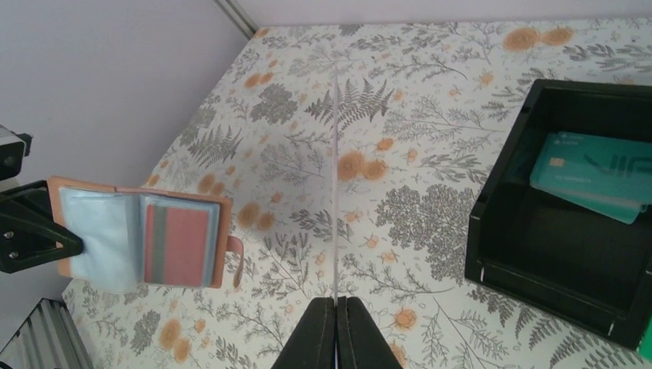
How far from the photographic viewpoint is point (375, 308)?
373 millimetres

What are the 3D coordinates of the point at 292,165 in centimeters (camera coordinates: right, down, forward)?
(-4.9, -2.8, 55.2)

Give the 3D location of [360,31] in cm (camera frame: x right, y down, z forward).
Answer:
(6.0, -26.7, 63.5)

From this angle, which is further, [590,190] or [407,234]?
[407,234]

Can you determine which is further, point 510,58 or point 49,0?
point 49,0

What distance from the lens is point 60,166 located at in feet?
2.31

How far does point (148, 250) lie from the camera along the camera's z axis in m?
0.33

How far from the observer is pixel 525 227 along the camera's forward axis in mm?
335

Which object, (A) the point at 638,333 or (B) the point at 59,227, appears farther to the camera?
(B) the point at 59,227

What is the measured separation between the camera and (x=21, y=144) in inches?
13.25

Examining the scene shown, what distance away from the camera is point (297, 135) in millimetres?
582

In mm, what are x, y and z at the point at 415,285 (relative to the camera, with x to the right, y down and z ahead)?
(90, 101, 363)

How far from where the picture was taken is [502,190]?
11.78 inches

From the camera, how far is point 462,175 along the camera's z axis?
1.298ft

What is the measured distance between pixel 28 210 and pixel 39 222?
1.8 cm

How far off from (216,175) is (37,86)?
1.148ft

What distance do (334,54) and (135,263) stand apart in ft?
1.54

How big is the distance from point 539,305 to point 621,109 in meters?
0.17

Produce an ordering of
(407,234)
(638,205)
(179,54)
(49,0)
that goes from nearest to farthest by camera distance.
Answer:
(638,205) < (407,234) < (49,0) < (179,54)

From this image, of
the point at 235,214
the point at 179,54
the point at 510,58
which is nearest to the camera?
the point at 510,58

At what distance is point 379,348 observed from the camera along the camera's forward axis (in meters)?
0.06

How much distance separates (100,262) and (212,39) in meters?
0.64

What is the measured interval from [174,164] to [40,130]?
231 millimetres
